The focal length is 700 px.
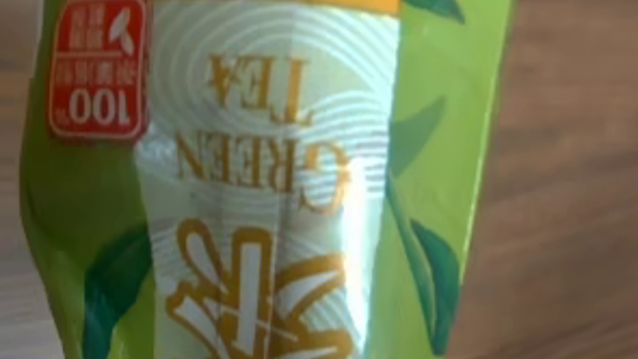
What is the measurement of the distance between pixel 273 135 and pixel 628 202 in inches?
14.21

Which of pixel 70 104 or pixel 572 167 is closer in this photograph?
pixel 70 104

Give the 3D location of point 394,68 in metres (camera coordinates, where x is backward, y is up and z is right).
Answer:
(-0.065, 0.010, 0.007)

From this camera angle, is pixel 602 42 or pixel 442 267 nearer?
pixel 442 267

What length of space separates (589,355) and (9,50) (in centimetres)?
32.7

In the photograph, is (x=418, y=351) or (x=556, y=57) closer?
(x=418, y=351)

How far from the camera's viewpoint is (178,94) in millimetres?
64

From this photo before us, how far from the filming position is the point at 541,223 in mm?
365

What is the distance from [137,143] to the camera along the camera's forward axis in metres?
0.066

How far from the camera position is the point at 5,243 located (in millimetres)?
259

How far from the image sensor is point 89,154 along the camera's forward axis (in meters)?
0.067

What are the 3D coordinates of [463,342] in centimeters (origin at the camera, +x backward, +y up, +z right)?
(-35.9, -8.0, 6.9)

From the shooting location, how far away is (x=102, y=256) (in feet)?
0.222

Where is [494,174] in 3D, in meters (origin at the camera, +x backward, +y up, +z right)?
(-0.347, 0.003, 0.081)

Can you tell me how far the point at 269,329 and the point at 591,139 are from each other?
334 millimetres

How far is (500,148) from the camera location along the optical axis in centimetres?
34.6

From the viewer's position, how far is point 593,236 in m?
0.380

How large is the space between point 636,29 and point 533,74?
2.53 inches

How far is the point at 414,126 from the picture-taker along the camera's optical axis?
0.221 feet

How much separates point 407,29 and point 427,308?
0.088 ft
